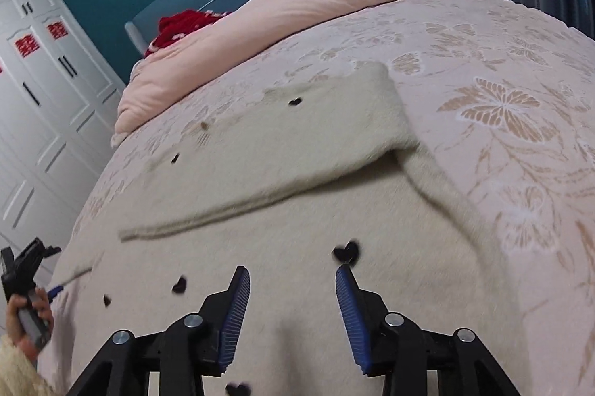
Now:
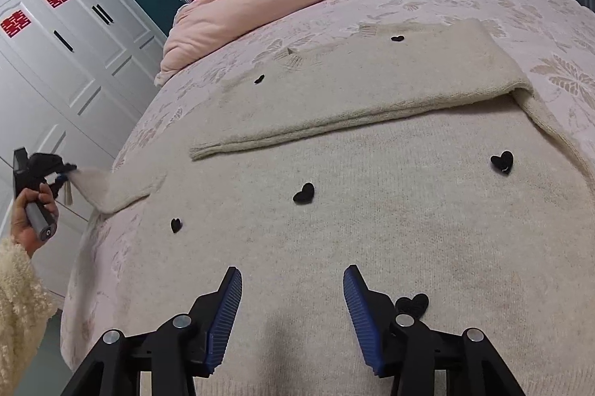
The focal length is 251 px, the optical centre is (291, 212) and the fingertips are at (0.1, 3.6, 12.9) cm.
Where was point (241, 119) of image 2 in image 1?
[153, 205]
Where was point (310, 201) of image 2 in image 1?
[183, 293]
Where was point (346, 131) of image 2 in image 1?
[219, 223]
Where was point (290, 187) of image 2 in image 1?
[173, 278]
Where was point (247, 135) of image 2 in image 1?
[150, 225]
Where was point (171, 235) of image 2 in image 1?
[103, 308]
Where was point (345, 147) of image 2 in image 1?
[213, 240]
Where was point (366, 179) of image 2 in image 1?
[221, 276]
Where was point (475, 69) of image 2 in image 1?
[351, 134]
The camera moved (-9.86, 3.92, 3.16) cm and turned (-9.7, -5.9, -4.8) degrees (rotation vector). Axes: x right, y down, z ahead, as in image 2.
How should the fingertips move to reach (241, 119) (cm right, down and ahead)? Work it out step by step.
Match in image 1: (153, 205)
Lens distortion: too large to triangulate
Estimated depth ≈ 32.2 cm
Right of the camera ≈ -6.9 cm
Down from the camera ≈ -12.6 cm
Offset = (right, down, depth) - fingertips = (-6.9, -12.6, 32.2) - (0.1, 3.6, 12.9) = (-7.0, -16.2, 19.3) cm
Between the fingers? no
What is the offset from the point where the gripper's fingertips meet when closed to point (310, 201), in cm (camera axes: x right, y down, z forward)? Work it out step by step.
Match in image 1: (183, 293)
Lens distortion: too large to triangulate
Estimated depth ≈ 19.8 cm
Right of the camera = (x - centre x) * depth / focal length = (310 - 291) * 19.8 / 251 = 1.5 cm
Down from the camera = (y - centre y) * depth / focal length = (201 - 212) * 19.8 / 251 = -0.9 cm
Offset = (right, down, depth) - fingertips = (1.5, -0.9, 19.8) - (0.1, 3.6, 12.9) = (1.4, -4.5, 6.9) cm
Between the fingers? no
